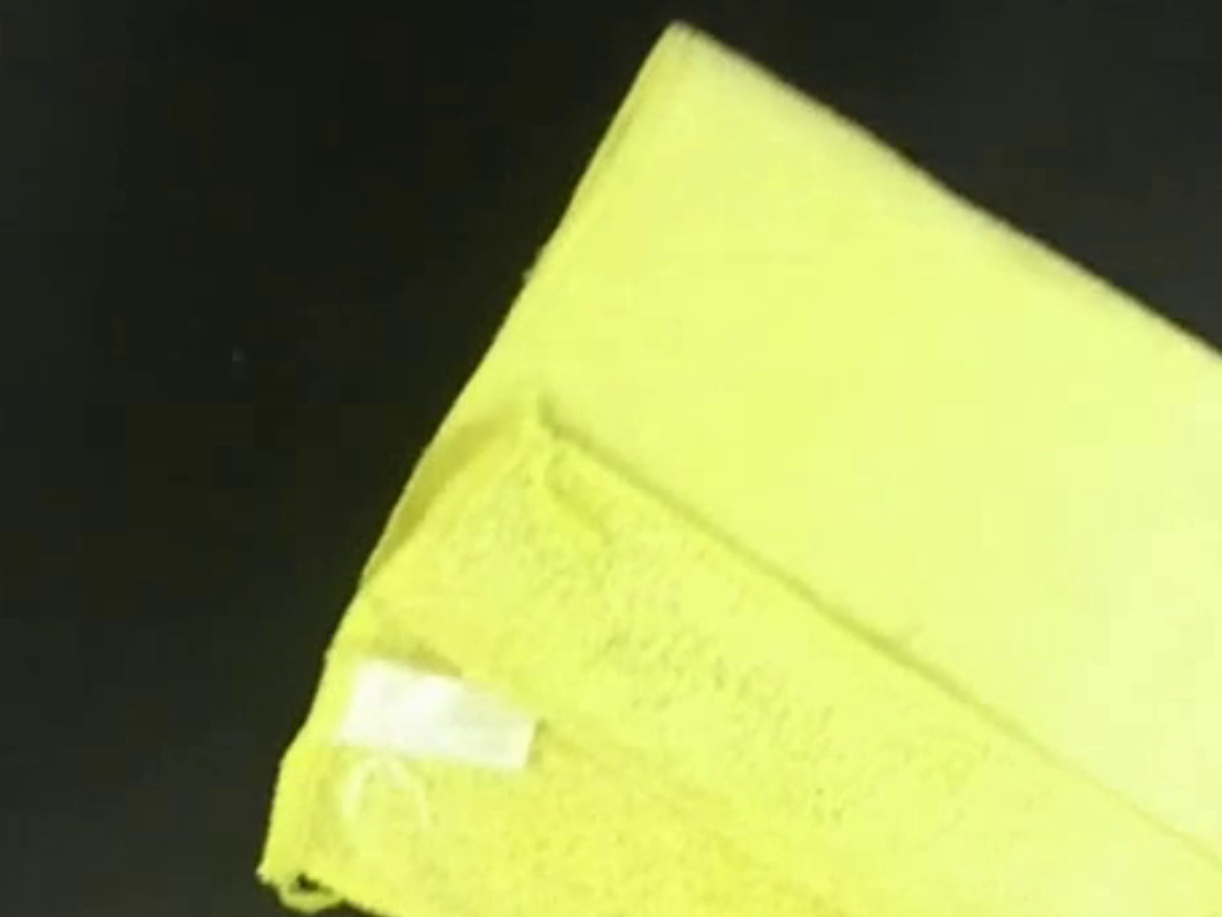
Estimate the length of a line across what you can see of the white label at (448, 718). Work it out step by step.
Actual span ≈ 3.8 cm
Edges: (346, 697), (532, 735)
Span in the image = sqrt((532 - 346)^2 + (735 - 697)^2) = 190 px
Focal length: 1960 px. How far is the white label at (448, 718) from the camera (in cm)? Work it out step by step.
Distance from the camera = focal length * actual span / span in the image = 1960 * 3.8 / 190 = 39.2 cm
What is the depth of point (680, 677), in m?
0.40
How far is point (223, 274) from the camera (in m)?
0.37
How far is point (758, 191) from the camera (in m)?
0.38
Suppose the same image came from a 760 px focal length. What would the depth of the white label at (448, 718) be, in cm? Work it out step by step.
Distance from the camera = focal length * actual span / span in the image = 760 * 3.8 / 190 = 15.2 cm
